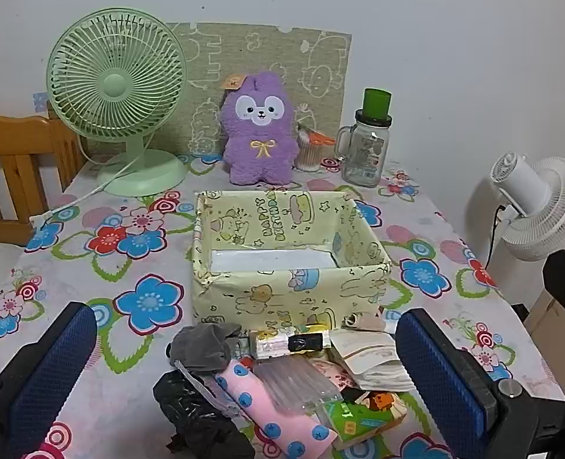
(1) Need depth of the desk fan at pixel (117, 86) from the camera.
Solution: 17.3 inches from the camera.
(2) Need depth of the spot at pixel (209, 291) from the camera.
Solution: The depth is 12.7 inches.
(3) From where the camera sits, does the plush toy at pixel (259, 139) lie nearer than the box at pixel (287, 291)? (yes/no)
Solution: no
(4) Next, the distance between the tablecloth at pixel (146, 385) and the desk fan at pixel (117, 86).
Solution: That's roughly 15.4 inches.
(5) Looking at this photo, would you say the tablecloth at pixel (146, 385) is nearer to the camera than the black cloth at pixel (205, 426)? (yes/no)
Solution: no
